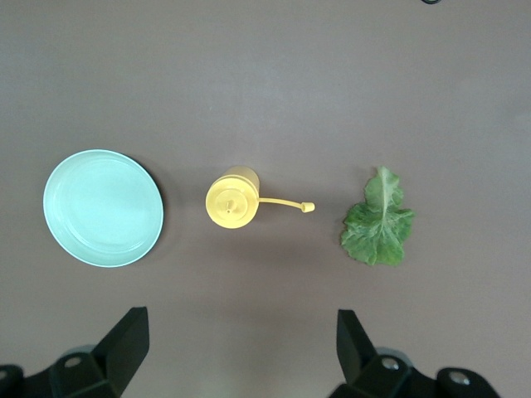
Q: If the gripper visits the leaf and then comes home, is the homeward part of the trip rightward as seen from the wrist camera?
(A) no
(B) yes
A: (A)
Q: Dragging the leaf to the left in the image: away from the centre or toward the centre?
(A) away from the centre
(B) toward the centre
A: (B)
